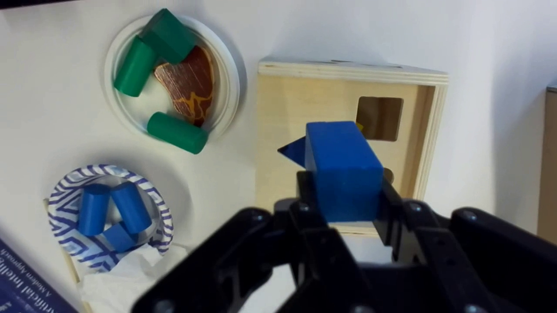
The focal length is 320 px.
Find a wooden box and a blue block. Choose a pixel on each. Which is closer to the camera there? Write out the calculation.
Wooden box: at (278, 104), depth ≈ 24.1 cm
Blue block: at (346, 174), depth ≈ 14.3 cm
Comparison: 14.3 < 24.1
Closer: blue block
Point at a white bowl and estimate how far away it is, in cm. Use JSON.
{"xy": [231, 87], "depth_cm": 35.6}
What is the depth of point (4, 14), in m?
0.346
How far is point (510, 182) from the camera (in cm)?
40.7
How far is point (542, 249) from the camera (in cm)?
10.0
